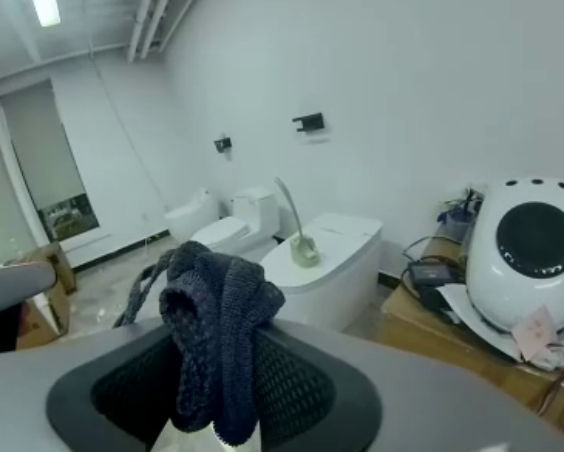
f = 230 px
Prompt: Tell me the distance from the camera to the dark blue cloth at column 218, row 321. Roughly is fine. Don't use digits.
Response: nine centimetres

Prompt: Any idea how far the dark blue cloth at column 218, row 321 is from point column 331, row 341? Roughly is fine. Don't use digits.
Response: four centimetres

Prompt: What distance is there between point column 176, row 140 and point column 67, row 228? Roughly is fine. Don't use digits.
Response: one hundred ninety-six centimetres

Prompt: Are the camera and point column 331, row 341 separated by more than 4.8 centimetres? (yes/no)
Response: yes

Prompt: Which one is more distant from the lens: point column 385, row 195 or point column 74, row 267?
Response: point column 74, row 267

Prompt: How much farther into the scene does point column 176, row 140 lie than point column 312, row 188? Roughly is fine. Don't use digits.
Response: one hundred fifteen centimetres

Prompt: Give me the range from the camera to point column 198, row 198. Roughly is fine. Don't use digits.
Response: two hundred fifty-four centimetres

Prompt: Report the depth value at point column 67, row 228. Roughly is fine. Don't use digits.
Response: two hundred eighteen centimetres

